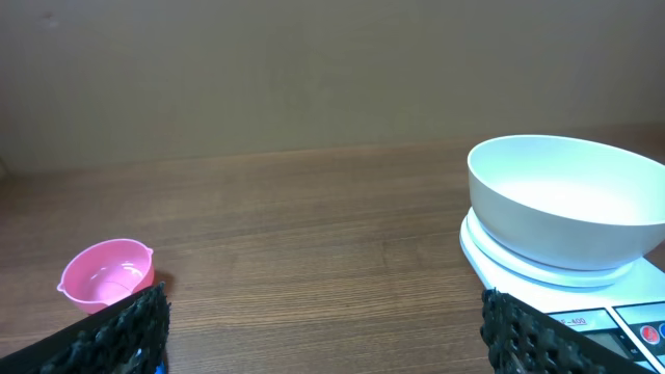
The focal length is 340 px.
A card covers exactly one half of the image, left or right. Which half must it be if the part of the white scale at pixel 606,301 is hidden? Answer: Right
If only the left half of the picture were blacked out, would the white bowl at pixel 568,192 be mostly blacked out too? Answer: No
